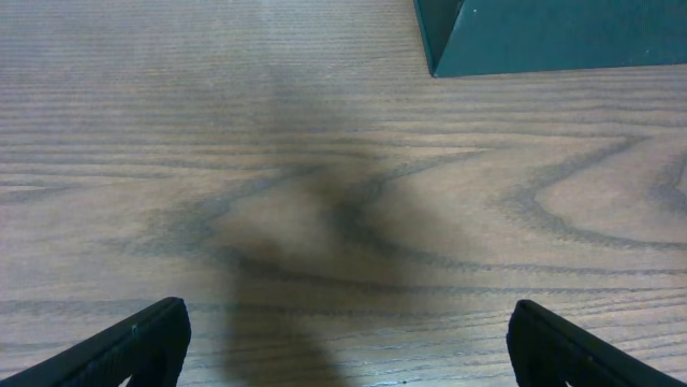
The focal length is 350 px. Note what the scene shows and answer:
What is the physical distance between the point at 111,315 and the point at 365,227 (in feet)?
0.469

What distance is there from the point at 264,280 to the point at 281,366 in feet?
0.145

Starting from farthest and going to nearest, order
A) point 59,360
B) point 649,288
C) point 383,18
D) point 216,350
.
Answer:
point 383,18
point 649,288
point 216,350
point 59,360

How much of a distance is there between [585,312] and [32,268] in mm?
304

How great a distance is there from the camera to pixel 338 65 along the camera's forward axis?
24.1 centimetres

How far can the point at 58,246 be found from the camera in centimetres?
19.1

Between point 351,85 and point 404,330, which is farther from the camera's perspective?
point 351,85

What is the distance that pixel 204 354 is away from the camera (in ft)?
0.578

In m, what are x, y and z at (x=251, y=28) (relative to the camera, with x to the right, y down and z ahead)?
(-0.068, -0.118, 0.249)

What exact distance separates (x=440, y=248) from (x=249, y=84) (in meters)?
0.161

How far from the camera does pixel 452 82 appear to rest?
241 millimetres

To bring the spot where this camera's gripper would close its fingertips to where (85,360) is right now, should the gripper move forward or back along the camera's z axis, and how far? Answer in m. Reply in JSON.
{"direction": "back", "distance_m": 0.034}

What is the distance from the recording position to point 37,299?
18.1 cm

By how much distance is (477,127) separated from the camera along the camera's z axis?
0.229 meters

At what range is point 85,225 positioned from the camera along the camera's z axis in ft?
0.641

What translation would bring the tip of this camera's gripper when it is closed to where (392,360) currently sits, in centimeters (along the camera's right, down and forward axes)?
(2.5, 5.2, 8.4)

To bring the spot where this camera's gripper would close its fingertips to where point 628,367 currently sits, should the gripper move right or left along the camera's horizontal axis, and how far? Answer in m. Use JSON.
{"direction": "right", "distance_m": 0.050}

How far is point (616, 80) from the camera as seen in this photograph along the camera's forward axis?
0.815 feet

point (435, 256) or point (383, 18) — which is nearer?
point (435, 256)

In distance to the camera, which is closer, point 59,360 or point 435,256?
point 59,360

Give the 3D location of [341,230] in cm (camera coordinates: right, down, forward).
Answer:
(-0.2, 2.1, 20.1)

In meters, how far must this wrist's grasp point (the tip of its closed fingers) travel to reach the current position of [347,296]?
0.096

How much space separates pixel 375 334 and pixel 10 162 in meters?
0.236

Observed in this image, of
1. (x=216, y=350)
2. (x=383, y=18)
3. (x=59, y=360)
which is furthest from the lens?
(x=383, y=18)

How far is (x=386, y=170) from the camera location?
21.6cm

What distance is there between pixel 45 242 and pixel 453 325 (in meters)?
0.229

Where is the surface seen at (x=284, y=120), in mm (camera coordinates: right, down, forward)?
(-39, -47, 224)
